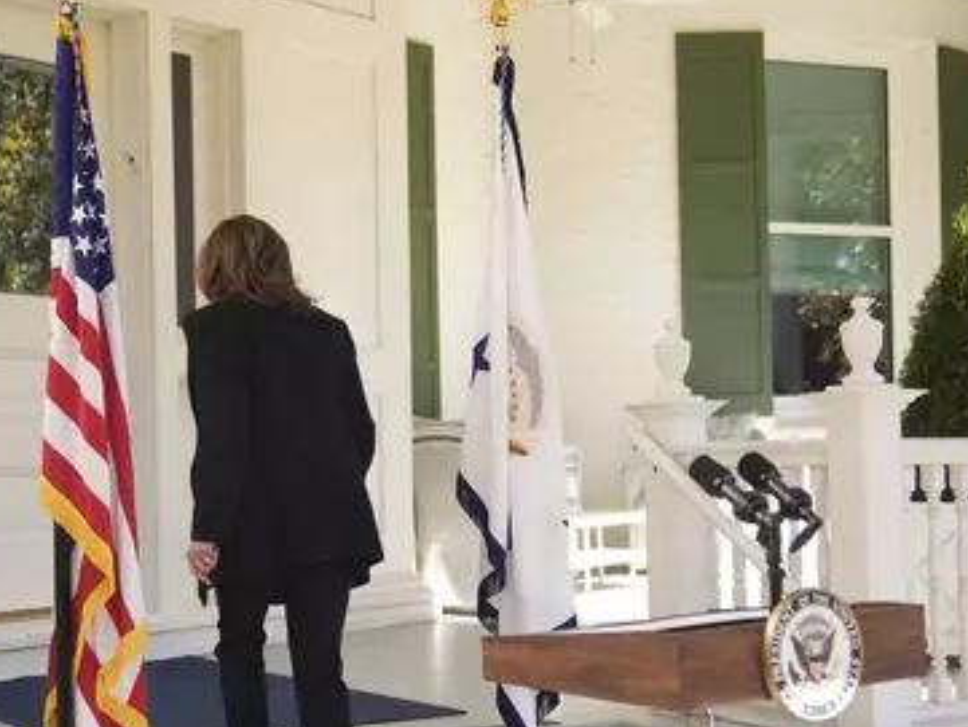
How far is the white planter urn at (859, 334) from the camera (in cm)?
421.9
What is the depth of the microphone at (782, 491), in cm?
347.3
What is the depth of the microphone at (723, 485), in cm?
350.8
